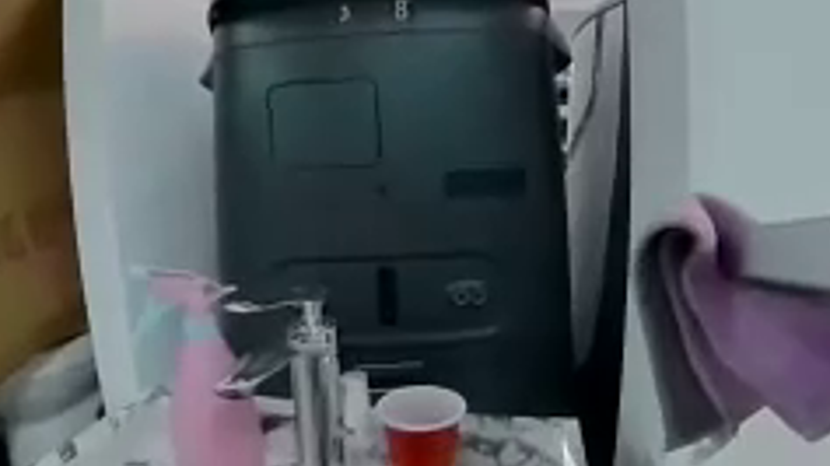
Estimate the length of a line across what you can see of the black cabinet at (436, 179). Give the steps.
Actual size ~ 50.4 cm
Opposite edges: (218, 186), (561, 176)
Size in pixels = sqrt((561 - 218)**2 + (186 - 176)**2) = 343 px
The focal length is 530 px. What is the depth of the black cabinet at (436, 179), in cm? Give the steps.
Distance from the camera = focal length * actual size / size in pixels = 530 * 50.4 / 343 = 77.9 cm
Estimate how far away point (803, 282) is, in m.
0.178
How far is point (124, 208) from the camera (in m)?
0.807
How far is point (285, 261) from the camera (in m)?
0.750
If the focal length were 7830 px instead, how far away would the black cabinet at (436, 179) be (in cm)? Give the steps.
Distance from the camera = focal length * actual size / size in pixels = 7830 * 50.4 / 343 = 1150.5 cm
